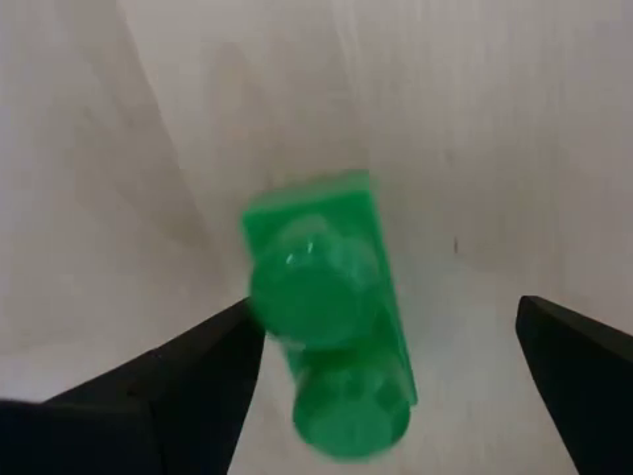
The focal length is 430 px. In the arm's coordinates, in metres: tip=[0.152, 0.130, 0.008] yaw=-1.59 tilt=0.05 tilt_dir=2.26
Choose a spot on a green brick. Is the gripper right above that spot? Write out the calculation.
Green brick: at (321, 335)
Where the gripper would land: (390, 311)
Error right in the image: about -0.015 m
Error up in the image: about 0.008 m, ignoring height (the point only appears below the landing spot because of the viewpoint)
Image right, in the arm's axes = (cos(yaw), sin(yaw)) = (cos(-1.59), sin(-1.59)) = (-0.019, -1.000)
Image up, in the arm's axes = (-sin(yaw), cos(yaw)) = (1.000, -0.019)
Move = error right * image right + error up * image up = -0.015 * (-0.019, -1.000) + 0.008 * (1.000, -0.019) = (0.008, 0.015) m
Target = tip + move = (0.152, 0.130) + (0.008, 0.015) = (0.160, 0.145) m
Distance to move = sqrt(0.008^2 + 0.015^2) = 0.017 m
Lined up (within 0.02 m)? 0.017 < 0.02, so yes
